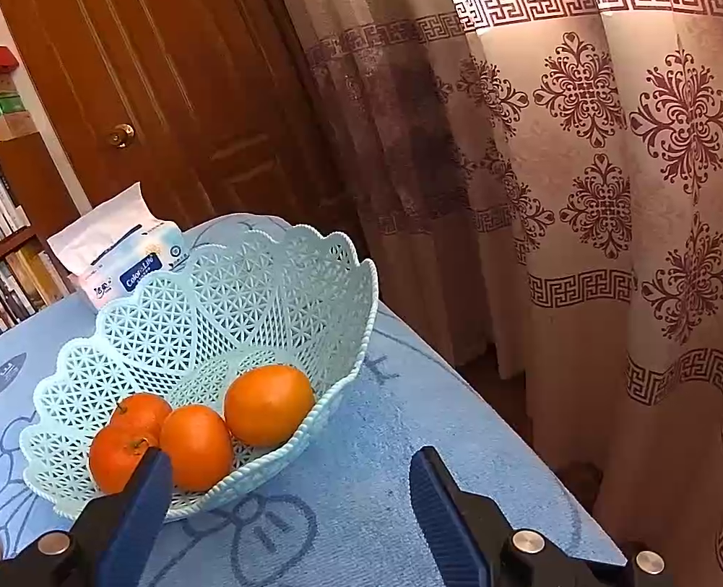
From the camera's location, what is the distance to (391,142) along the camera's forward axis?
85.5cm

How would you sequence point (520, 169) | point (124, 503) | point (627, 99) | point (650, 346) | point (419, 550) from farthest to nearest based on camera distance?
point (520, 169)
point (650, 346)
point (627, 99)
point (419, 550)
point (124, 503)

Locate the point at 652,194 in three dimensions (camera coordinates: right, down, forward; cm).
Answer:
(25.9, -9.2, 32.3)

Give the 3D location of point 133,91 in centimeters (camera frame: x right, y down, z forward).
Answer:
(-62.6, -61.1, 107.2)

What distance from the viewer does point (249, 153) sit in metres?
1.230

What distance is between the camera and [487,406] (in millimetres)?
205

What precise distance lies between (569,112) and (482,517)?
542 mm

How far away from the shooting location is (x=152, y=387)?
0.267m

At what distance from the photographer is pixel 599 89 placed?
452 millimetres

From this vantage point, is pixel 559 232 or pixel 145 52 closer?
pixel 559 232

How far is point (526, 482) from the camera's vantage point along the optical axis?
0.520 ft

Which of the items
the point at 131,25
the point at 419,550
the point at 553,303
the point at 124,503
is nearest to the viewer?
the point at 124,503

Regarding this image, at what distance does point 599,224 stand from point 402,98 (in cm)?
45.2

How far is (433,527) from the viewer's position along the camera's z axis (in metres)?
0.092

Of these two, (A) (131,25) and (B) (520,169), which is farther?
(A) (131,25)

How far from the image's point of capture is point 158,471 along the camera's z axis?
0.096 m

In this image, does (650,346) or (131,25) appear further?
(131,25)

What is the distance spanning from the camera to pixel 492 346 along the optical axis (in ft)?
3.621

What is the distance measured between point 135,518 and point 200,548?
109 millimetres

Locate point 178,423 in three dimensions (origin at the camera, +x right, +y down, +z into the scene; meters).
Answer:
(-0.083, 0.059, 0.183)

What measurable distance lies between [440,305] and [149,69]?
3.373 feet

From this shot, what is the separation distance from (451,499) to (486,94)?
65.9cm

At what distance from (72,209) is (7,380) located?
3.247 ft
